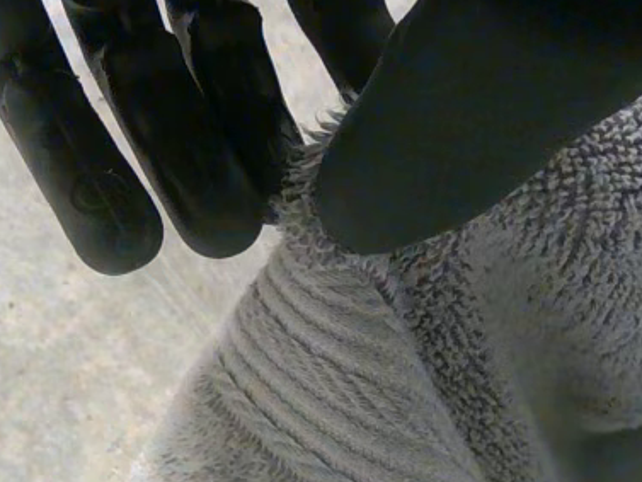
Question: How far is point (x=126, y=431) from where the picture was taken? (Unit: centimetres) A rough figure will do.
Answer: 68 centimetres

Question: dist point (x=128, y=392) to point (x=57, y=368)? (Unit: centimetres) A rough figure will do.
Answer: 8 centimetres

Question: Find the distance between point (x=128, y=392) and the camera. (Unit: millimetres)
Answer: 682 millimetres

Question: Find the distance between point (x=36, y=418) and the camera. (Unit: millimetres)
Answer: 644 millimetres

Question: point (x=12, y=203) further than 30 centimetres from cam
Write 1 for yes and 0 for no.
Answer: 1

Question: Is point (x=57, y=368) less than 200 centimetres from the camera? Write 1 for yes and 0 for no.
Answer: 1

